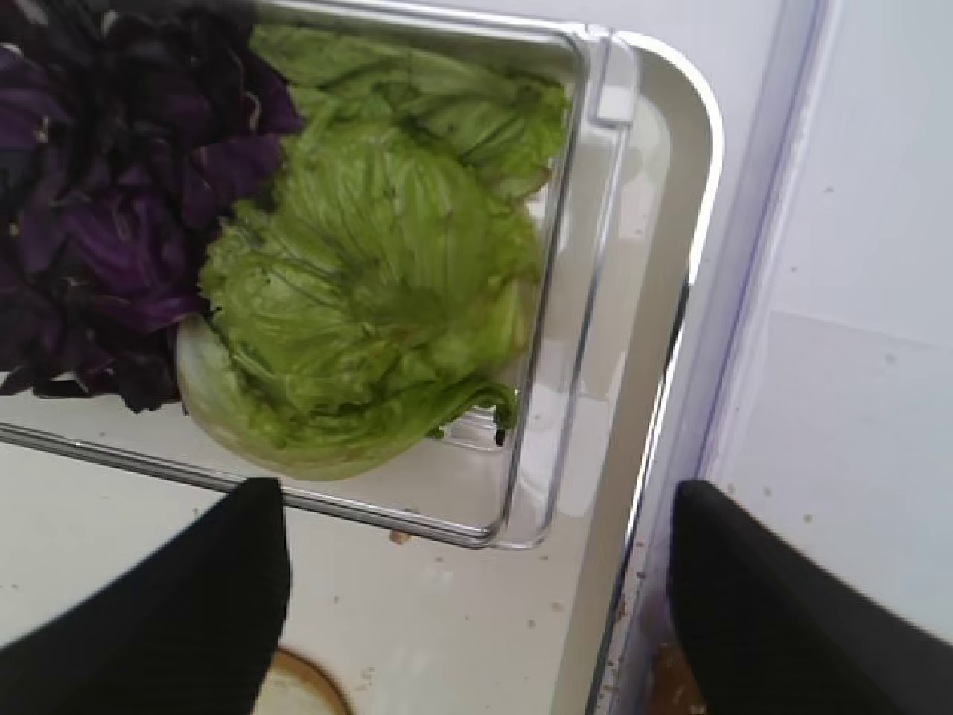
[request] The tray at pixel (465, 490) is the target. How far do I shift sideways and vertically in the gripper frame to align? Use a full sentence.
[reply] It's 0.4 centimetres to the left and 6.7 centimetres down in the gripper's frame.
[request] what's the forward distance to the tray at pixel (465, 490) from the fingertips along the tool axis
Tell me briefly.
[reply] 11.4 centimetres.
